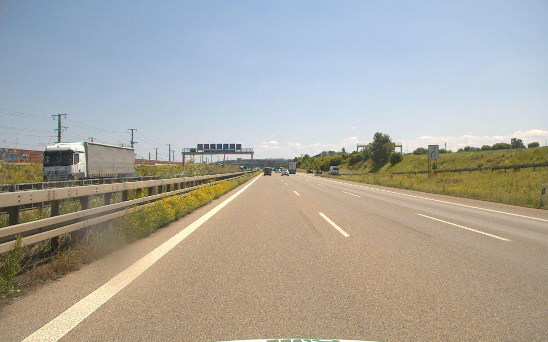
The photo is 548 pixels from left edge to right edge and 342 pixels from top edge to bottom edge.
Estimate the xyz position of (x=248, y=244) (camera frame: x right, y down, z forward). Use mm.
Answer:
(-614, 1494, 9467)

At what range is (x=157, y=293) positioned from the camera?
5.64 meters

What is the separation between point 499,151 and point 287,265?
2908 inches

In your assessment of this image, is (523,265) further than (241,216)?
No

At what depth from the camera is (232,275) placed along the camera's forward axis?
659 cm

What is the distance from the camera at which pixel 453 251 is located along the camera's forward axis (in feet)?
29.0

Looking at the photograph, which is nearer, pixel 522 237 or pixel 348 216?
pixel 522 237

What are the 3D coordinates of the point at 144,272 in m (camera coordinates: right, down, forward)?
(-1.95, 1.45, 6.73)

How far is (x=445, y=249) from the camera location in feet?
29.9

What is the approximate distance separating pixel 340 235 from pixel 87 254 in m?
5.62

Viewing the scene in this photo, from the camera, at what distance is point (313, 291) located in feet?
19.1

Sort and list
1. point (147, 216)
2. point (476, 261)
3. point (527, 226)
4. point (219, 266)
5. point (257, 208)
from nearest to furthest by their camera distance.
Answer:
point (219, 266) < point (476, 261) < point (147, 216) < point (527, 226) < point (257, 208)

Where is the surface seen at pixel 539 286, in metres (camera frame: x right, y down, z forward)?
(3.49, 1.51, 6.17)

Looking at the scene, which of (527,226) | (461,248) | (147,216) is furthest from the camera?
(527,226)

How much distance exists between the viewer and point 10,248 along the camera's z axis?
5.93 meters

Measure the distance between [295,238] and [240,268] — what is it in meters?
3.20

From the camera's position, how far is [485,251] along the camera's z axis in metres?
9.02

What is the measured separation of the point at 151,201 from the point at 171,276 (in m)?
6.22

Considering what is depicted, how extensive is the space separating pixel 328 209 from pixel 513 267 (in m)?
10.8

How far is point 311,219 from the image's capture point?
14.3m

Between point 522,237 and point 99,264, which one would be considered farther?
point 522,237

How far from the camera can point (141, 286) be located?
590 centimetres

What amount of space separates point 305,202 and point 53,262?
1503 centimetres
